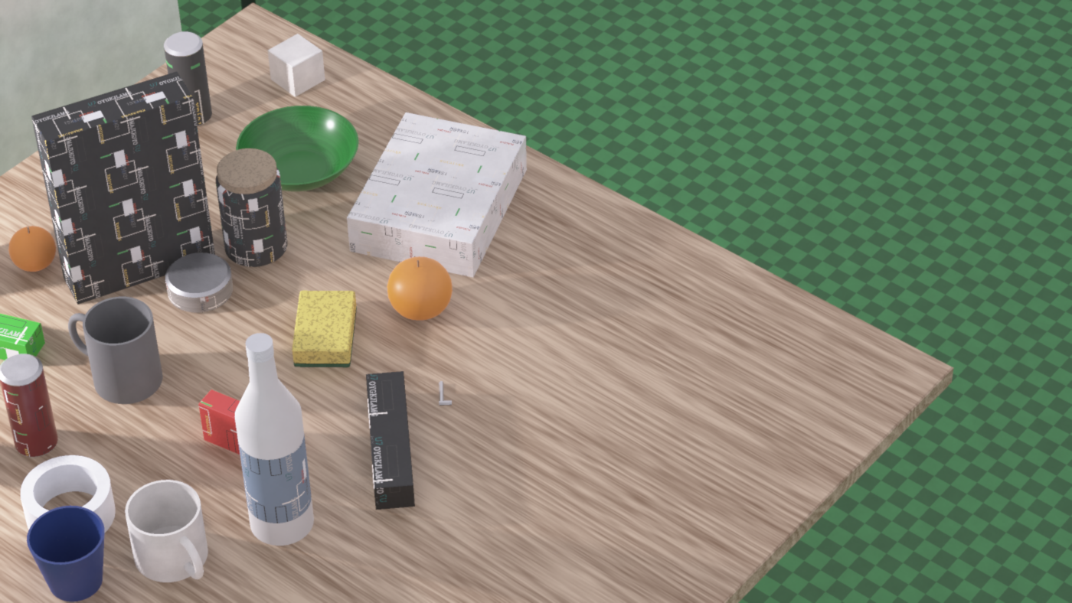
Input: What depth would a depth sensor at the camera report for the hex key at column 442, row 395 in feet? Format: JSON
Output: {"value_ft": 10.3}
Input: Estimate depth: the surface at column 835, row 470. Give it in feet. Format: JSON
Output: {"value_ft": 10.0}
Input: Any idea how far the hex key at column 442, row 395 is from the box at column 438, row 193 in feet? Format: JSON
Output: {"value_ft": 1.1}
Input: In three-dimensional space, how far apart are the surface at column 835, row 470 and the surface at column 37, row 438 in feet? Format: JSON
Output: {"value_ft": 3.2}
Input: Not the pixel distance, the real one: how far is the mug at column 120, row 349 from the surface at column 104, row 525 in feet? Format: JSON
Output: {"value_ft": 0.7}
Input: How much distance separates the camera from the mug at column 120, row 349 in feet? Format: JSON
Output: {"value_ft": 10.1}
